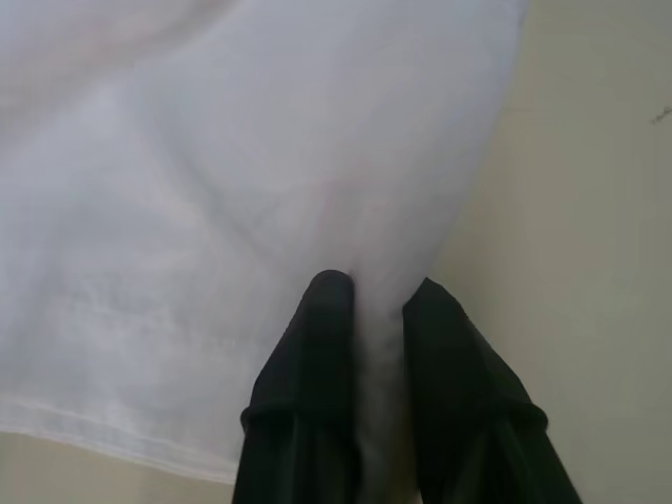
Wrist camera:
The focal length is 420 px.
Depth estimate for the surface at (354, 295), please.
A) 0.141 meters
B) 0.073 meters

B) 0.073 meters

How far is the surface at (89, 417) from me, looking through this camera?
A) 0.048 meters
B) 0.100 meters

B) 0.100 meters

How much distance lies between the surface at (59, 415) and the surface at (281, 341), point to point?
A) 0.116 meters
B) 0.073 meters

B) 0.073 meters

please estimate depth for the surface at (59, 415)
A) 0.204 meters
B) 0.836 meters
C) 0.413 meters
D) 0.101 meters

D) 0.101 meters

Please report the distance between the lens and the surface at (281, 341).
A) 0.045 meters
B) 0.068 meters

B) 0.068 meters

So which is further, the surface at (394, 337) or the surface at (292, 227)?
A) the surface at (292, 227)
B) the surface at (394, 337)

A) the surface at (292, 227)

